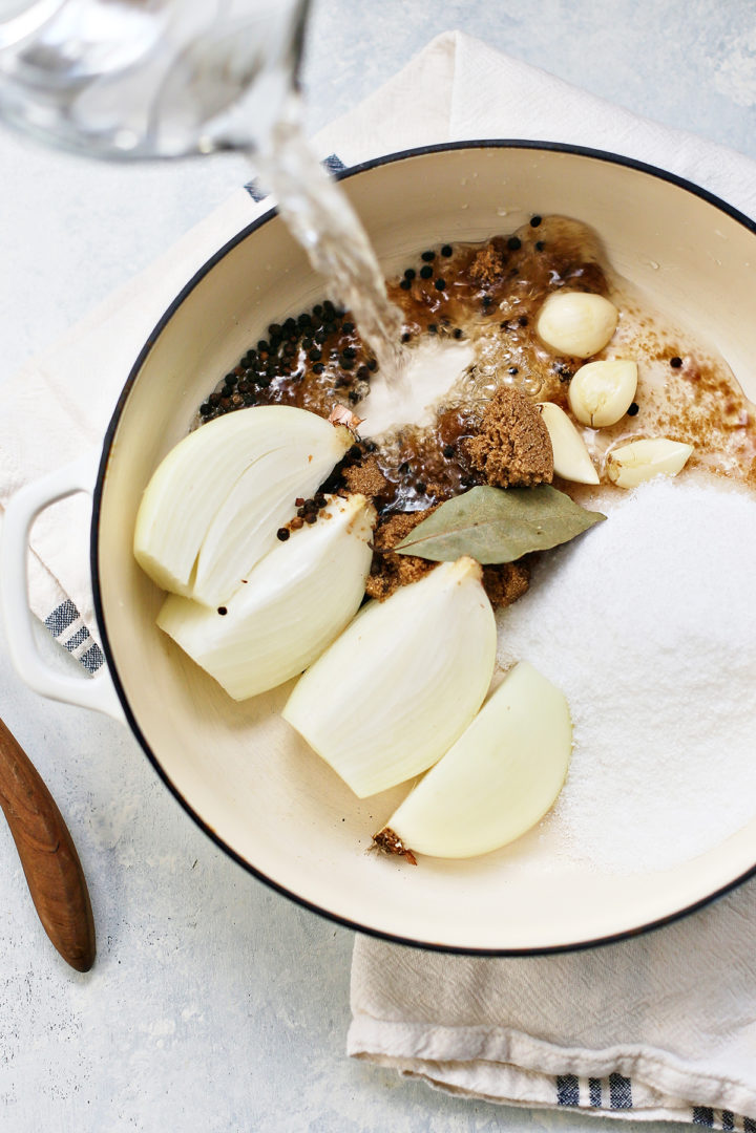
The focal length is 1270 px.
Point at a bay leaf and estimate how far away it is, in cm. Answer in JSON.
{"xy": [499, 525], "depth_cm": 45.5}
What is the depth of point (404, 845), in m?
0.452
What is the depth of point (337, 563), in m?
0.453
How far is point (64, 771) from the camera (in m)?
0.496
